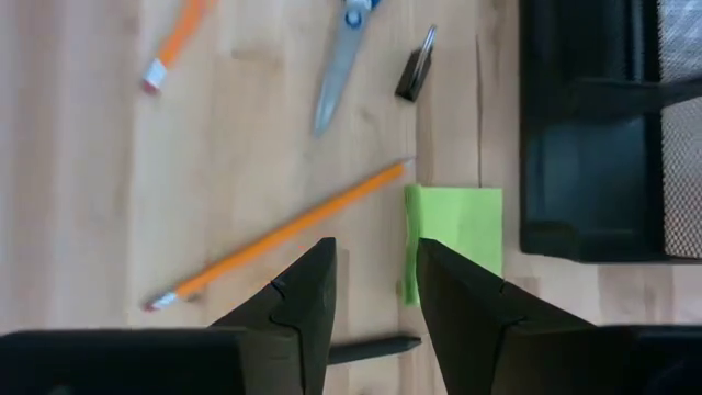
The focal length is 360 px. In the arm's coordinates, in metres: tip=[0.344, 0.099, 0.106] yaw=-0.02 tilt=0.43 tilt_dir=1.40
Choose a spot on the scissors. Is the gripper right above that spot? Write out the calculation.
Scissors: pixel (347, 37)
Where the gripper would land: (353, 236)
Error right in the image ≈ -0.005 m
Error up in the image ≈ 0.129 m
Image right, in the arm's axes = (cos(yaw), sin(yaw)) = (cos(-0.02), sin(-0.02)) = (1.000, -0.020)
Image up, in the arm's axes = (-sin(yaw), cos(yaw)) = (0.020, 1.000)
Move = error right * image right + error up * image up = -0.005 * (1.000, -0.020) + 0.129 * (0.020, 1.000) = (-0.002, 0.129) m
Goal = tip + move = (0.344, 0.099) + (-0.002, 0.129) = (0.342, 0.228) m
Distance to move = sqrt((-0.002)^2 + 0.129^2) = 0.129 m
Lined up (within 0.02 m)? 0.129 >= 0.02, so no
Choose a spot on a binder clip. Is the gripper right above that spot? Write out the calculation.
Binder clip: pixel (418, 66)
Where the gripper would land: (353, 236)
Error right in the image ≈ 0.039 m
Error up in the image ≈ 0.106 m
Image right, in the arm's axes = (cos(yaw), sin(yaw)) = (cos(-0.02), sin(-0.02)) = (1.000, -0.020)
Image up, in the arm's axes = (-sin(yaw), cos(yaw)) = (0.020, 1.000)
Move = error right * image right + error up * image up = 0.039 * (1.000, -0.020) + 0.106 * (0.020, 1.000) = (0.041, 0.105) m
Goal = tip + move = (0.344, 0.099) + (0.041, 0.105) = (0.385, 0.204) m
Distance to move = sqrt(0.041^2 + 0.105^2) = 0.113 m
Lined up (within 0.02 m)? 0.113 >= 0.02, so no
